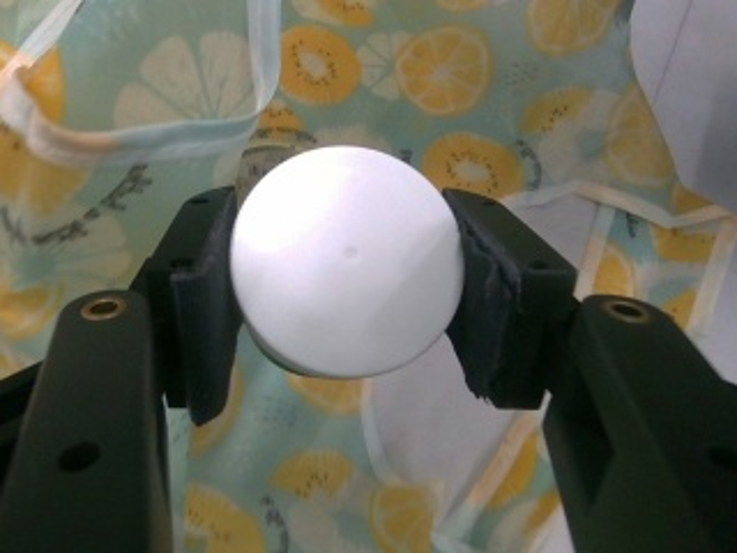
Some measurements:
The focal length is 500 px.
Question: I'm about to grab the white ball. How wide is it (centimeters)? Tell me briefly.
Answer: My estimate is 3.8 cm.

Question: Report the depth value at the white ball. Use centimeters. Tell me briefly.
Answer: I'd estimate 7.7 cm.

